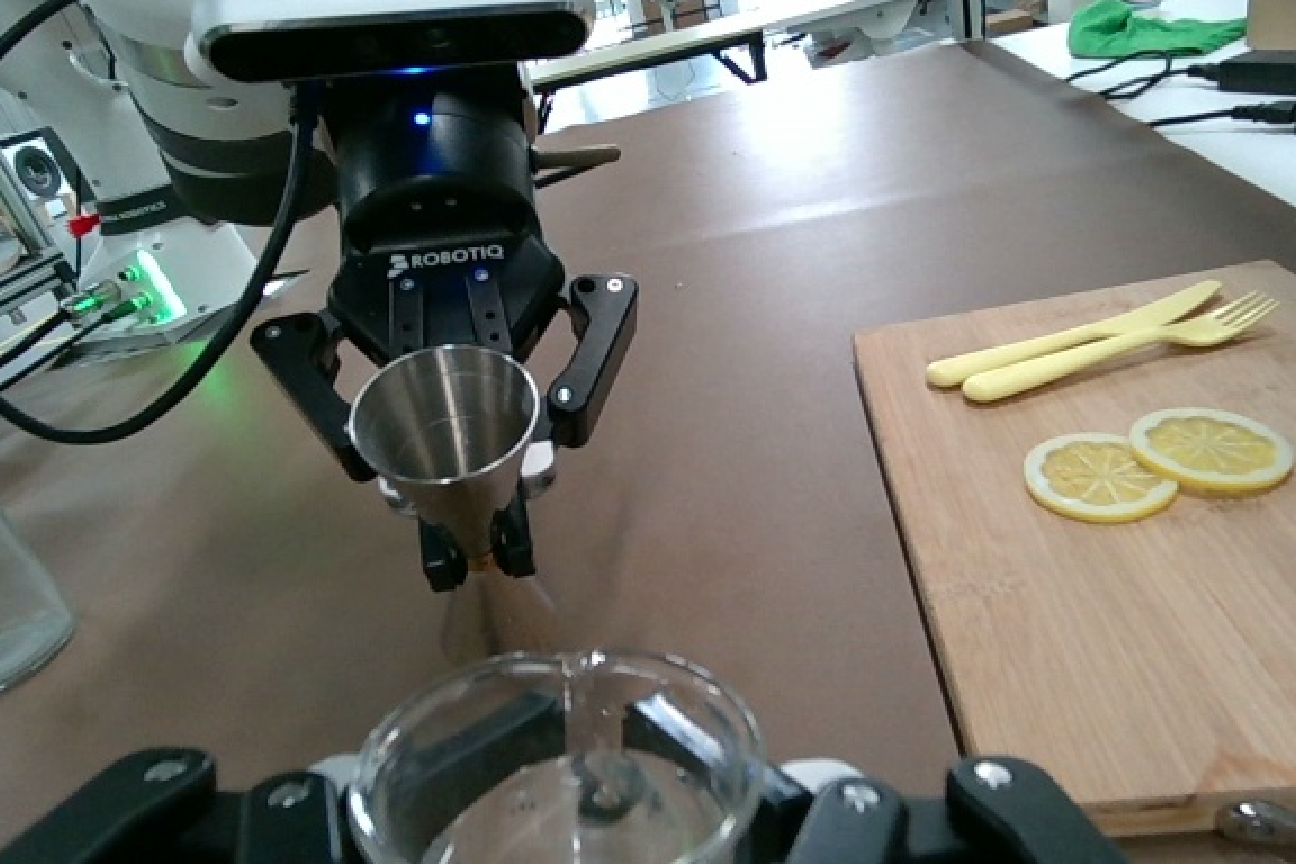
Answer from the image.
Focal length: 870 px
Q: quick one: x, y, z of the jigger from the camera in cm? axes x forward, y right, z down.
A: [24.9, -6.2, 0.7]
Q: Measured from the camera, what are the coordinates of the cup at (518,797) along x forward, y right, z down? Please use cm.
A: [12.1, -2.0, 5.6]
